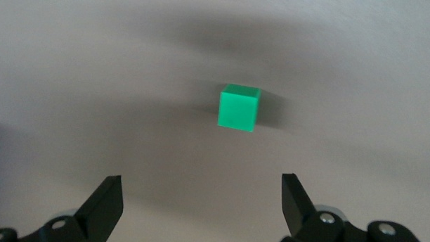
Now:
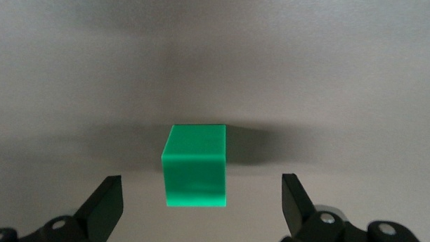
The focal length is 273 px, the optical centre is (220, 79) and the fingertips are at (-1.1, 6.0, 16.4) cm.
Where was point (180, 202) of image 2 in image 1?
[225, 123]
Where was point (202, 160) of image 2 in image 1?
[242, 99]
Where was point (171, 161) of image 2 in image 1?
[226, 96]
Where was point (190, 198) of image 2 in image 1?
[231, 121]
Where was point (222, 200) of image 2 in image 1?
[250, 127]
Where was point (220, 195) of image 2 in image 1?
[249, 124]
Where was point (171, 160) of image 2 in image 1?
[226, 95]
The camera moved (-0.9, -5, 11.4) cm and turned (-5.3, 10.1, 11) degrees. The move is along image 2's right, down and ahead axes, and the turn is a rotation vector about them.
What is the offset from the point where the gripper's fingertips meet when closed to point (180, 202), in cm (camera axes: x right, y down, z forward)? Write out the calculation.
Same point in image 1: (225, 123)
Lens distortion: small
Without the rotation = (225, 123) rotated by (5.3, -10.1, -11) degrees = (183, 101)
Disparity in y = 101 - 202 = -101 px
Pixels from centre = 101 - 79 = 22 px
Depth = (focal length * move down - pixels from centre * move ahead) / disparity = (273 * (-5) - 22 * 11.4) / (-101) = (-1365 - 250.8) / (-101) = -1615.8 / (-101) = 16.0 cm
Right of the camera = (x - centre x) * depth / focal length = (180 - 220) * 16.0 / 273 = -2.3 cm
Down from the camera = (y - centre y) * depth / focal length = (202 - 79) * 16.0 / 273 = 7.2 cm
Offset = (right, down, depth) - fingertips = (-2.3, 7.2, 16.0) - (-1.1, 6.0, 16.4) = (-1.2, 1.2, -0.4) cm
Between the fingers? maybe
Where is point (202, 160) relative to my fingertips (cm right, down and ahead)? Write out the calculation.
Same point in image 1: (242, 99)
Lens distortion: small
Without the rotation = (242, 99) rotated by (5.3, -10.1, -11) degrees = (195, 74)
Disparity in y = 74 - 160 = -86 px
Pixels from centre = 74 - 79 = -5 px
Depth = (focal length * move down - pixels from centre * move ahead) / disparity = (273 * (-5) - (-5) * 11.4) / (-86) = (-1365 - (-57)) / (-86) = -1308 / (-86) = 15.2 cm
Right of the camera = (x - centre x) * depth / focal length = (202 - 220) * 15.2 / 273 = -1.0 cm
Down from the camera = (y - centre y) * depth / focal length = (160 - 79) * 15.2 / 273 = 4.5 cm
Offset = (right, down, depth) - fingertips = (-1.0, 4.5, 15.2) - (-1.1, 6.0, 16.4) = (0.1, -1.5, -1.2) cm
Between the fingers? maybe
